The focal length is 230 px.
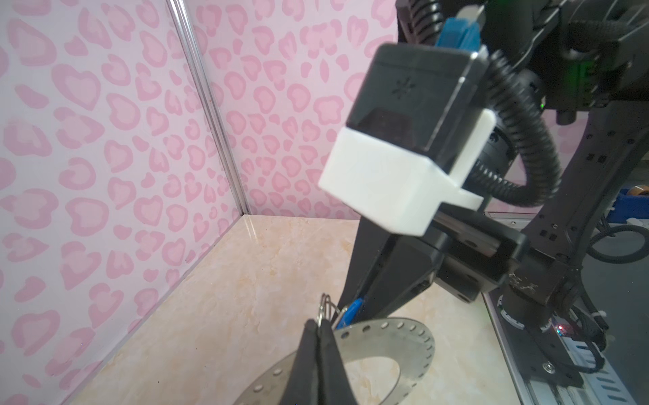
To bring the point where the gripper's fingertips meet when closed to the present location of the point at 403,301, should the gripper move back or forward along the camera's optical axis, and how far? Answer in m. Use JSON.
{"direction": "forward", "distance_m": 0.059}

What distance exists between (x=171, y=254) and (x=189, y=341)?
0.814 feet

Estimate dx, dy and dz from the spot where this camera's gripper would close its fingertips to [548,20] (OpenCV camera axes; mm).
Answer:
(126, -142, 28)

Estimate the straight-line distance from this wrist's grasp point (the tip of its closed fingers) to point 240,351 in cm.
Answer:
42.1

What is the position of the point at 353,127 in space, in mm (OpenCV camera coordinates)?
(11, -21, 69)

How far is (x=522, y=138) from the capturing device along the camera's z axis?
83 millimetres

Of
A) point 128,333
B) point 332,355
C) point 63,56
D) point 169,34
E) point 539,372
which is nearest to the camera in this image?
point 332,355

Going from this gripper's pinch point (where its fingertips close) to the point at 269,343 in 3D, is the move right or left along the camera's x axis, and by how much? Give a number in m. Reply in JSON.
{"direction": "left", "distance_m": 0.087}

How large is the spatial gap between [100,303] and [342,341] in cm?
60.5

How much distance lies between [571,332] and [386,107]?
54.7cm

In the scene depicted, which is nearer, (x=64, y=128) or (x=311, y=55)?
(x=64, y=128)

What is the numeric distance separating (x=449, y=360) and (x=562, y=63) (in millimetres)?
397

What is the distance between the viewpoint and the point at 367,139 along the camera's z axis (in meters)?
0.066

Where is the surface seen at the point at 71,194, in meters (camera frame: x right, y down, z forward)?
(-0.462, -0.014, 0.430)

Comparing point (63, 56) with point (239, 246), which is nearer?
point (63, 56)

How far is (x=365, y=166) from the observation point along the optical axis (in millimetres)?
66

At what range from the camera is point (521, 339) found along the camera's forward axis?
366 millimetres

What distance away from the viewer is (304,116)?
2.238ft

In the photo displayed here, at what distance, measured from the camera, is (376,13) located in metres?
0.526

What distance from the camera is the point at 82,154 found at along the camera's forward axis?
0.446m

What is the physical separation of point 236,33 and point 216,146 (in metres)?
0.319

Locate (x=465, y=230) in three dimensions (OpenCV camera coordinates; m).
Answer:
(0.078, 0.014, 0.117)

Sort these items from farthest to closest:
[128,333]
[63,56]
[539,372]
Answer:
[128,333], [63,56], [539,372]

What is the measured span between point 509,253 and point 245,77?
28.98 inches

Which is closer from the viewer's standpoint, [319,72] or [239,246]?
[319,72]

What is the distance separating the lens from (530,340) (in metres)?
0.363

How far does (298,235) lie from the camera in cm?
69.7
